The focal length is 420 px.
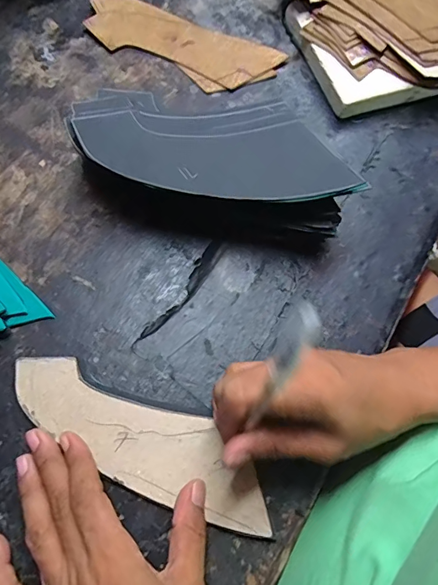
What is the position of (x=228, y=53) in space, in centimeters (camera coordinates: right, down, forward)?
(0.9, -22.5, 39.7)

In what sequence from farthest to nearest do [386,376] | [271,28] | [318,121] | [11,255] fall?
[271,28], [318,121], [11,255], [386,376]

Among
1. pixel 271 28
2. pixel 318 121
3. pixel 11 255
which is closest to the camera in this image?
pixel 11 255

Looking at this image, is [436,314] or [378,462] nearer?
[378,462]

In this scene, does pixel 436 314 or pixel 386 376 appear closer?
pixel 386 376

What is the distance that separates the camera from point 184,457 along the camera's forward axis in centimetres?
27.1

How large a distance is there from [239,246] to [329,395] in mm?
151

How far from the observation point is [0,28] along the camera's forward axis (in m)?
0.399

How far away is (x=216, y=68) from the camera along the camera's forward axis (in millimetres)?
391

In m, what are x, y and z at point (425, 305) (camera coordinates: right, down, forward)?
(0.189, 0.012, 0.383)

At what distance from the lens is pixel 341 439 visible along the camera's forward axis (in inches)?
8.87

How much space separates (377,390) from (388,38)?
31.3 centimetres

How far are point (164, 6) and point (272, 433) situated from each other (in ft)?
1.382

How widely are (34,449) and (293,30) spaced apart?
0.425 metres

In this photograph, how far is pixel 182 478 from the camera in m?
0.267

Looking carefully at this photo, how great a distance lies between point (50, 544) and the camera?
0.236m

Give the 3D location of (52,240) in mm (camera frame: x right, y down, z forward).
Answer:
(-130, -41, 327)

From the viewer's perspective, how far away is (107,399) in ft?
0.924

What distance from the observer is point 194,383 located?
0.294 metres

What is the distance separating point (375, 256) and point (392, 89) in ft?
0.527

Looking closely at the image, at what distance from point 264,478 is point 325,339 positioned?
0.345 ft

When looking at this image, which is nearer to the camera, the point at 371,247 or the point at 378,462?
the point at 378,462

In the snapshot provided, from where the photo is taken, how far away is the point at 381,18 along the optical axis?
37.3 cm
